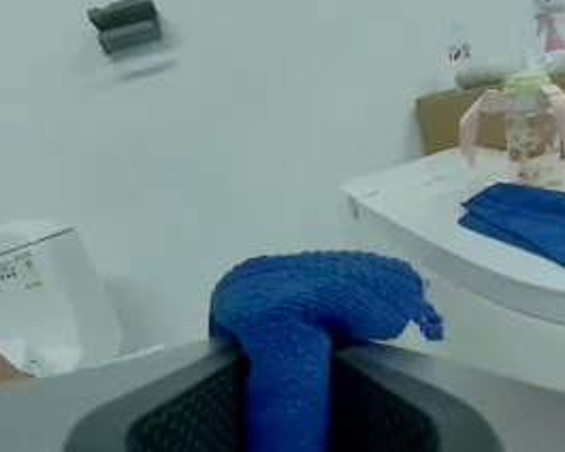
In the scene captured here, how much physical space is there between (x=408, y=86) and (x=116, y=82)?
0.904m

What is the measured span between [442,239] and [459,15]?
1.047 metres

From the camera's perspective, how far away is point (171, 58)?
31.40 inches

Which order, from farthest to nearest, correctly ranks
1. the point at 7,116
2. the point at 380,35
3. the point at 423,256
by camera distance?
the point at 380,35 > the point at 7,116 > the point at 423,256

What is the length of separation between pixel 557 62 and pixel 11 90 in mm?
1508

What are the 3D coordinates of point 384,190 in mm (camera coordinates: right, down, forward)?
(216, -72, 654)

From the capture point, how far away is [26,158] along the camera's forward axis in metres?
0.779

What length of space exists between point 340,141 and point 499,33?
0.852 meters

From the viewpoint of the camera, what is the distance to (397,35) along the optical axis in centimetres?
90.8

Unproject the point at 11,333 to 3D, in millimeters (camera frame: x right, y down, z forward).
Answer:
(-588, 251, 582)

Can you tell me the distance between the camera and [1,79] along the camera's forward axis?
2.324 ft

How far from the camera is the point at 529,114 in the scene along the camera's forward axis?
369 mm

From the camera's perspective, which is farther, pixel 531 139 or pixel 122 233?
pixel 122 233

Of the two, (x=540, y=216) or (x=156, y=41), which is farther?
(x=156, y=41)

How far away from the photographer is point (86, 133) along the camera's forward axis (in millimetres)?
798

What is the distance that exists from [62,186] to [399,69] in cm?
110.0

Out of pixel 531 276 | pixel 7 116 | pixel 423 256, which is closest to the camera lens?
pixel 531 276

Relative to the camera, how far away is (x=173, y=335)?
979mm

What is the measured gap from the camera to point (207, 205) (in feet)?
2.991

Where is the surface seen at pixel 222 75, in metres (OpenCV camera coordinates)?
(-0.172, -0.420, 0.836)

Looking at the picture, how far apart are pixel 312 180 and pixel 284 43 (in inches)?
16.48

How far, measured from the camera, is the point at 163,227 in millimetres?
899

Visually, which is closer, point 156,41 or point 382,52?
point 156,41
